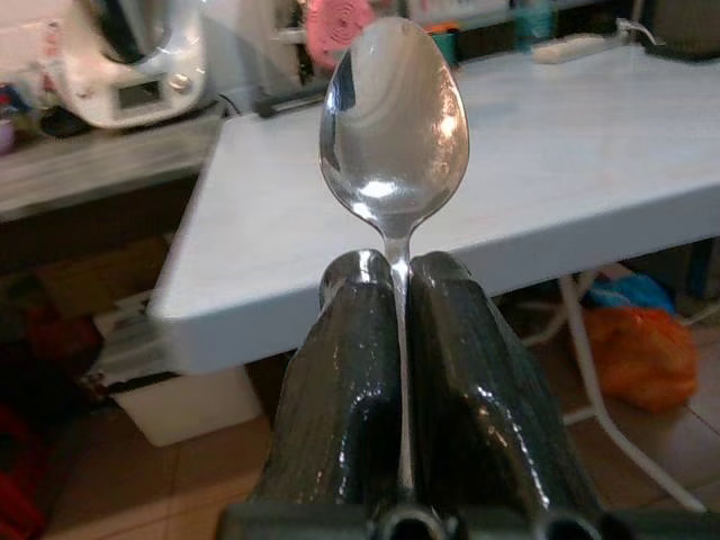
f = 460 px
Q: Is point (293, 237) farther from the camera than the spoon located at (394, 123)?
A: Yes.
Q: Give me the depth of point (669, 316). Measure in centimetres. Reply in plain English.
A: The camera sees point (669, 316) at a depth of 95.7 cm.
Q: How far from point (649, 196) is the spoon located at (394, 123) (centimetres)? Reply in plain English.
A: Measured point to point, the spoon located at (394, 123) and point (649, 196) are 24.9 cm apart.
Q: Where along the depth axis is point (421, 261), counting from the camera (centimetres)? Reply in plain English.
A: Relative to the camera, point (421, 261) sits at a depth of 10.3 cm.
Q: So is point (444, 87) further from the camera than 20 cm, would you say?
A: No.
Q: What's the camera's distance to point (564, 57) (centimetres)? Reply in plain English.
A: Along the camera's viewing axis, point (564, 57) is 78.8 cm out.
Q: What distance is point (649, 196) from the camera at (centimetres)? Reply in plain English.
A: Point (649, 196) has a depth from the camera of 29.0 cm.
